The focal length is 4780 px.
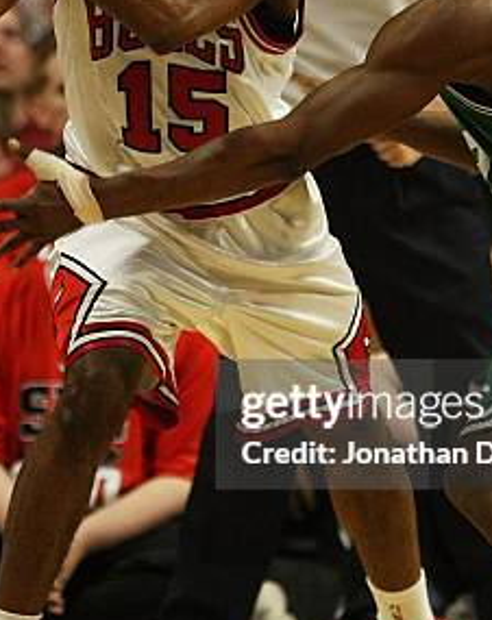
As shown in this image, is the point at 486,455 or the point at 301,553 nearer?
the point at 486,455

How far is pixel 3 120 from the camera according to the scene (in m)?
16.6

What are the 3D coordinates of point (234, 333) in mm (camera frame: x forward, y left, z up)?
(11418, 29, -57)

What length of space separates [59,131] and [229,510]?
343 cm

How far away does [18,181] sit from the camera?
15.7m

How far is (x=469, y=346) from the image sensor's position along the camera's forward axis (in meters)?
13.5

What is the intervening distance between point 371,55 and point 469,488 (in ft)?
3.11

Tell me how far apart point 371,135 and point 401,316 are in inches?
130

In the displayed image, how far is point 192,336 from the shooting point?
14.5m

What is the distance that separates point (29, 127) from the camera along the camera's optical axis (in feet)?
55.6

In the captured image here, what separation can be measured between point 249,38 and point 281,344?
0.74 meters

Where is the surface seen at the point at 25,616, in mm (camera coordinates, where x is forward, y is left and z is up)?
(10783, 498, -691)

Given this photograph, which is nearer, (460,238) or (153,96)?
(153,96)

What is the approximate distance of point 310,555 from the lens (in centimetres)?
1547

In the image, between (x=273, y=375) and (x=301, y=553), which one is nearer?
(x=273, y=375)

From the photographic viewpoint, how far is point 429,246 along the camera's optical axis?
13.6 meters

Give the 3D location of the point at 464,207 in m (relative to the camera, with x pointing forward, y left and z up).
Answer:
(13.76, -0.63, 0.29)

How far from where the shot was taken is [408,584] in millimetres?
11644

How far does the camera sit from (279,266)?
11.3 m

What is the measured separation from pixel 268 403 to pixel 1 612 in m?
1.21

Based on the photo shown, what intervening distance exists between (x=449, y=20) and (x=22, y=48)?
8084 mm
